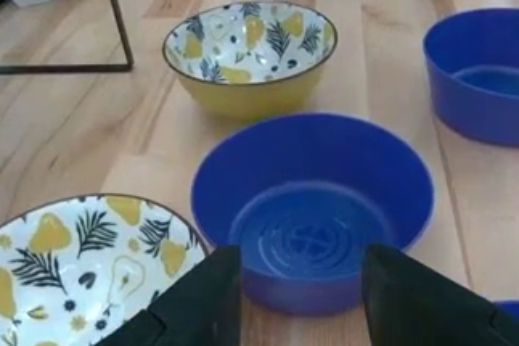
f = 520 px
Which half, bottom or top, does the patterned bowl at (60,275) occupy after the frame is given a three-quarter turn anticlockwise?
top
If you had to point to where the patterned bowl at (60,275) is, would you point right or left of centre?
left
